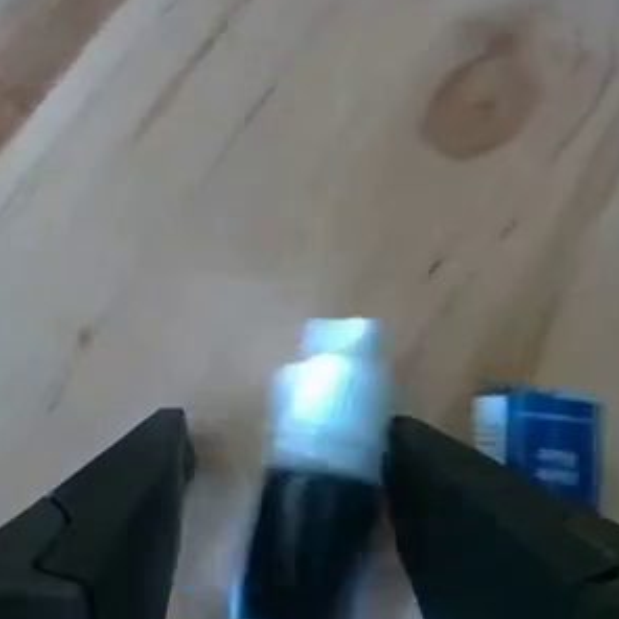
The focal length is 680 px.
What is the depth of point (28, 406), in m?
0.111
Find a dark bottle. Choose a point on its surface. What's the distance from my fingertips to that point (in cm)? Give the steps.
Where the fingertips would meet: pixel (295, 448), depth ≈ 11.0 cm
Dark bottle: pixel (310, 515), depth ≈ 10.0 cm
Forward = object depth − fingertip depth = 10.0 − 11.0 = -1.0 cm
Right of the fingertips ≈ 0.1 cm
Down from the fingertips ≈ 0.8 cm
Straight-line distance = √(forward² + right² + down²) = √((-1.0)² + 0.1² + 0.8²) = 1.3 cm
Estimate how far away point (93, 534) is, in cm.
6.6
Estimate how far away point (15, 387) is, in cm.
11.1
